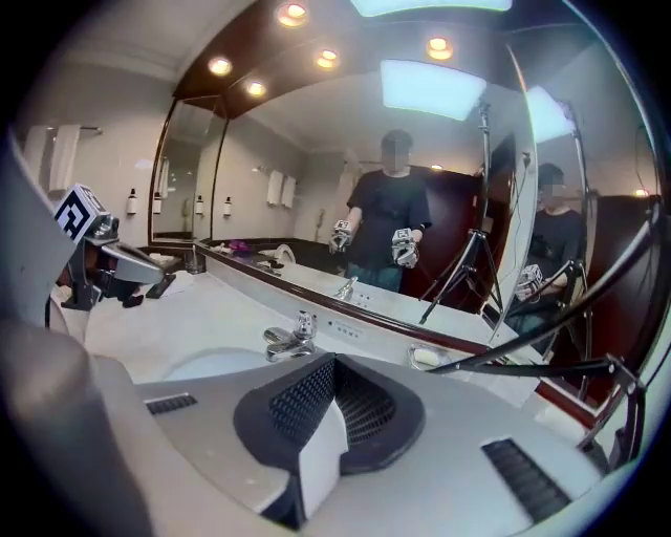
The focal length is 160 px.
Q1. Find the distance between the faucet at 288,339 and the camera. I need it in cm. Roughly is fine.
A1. around 33 centimeters

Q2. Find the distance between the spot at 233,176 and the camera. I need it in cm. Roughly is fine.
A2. around 107 centimeters

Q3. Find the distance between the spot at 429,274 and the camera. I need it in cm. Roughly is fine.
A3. around 137 centimeters

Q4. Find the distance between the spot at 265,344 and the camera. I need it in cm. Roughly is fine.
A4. around 38 centimeters

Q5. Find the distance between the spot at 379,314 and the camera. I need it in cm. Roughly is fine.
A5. around 38 centimeters

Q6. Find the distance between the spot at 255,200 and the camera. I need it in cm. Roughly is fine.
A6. around 134 centimeters

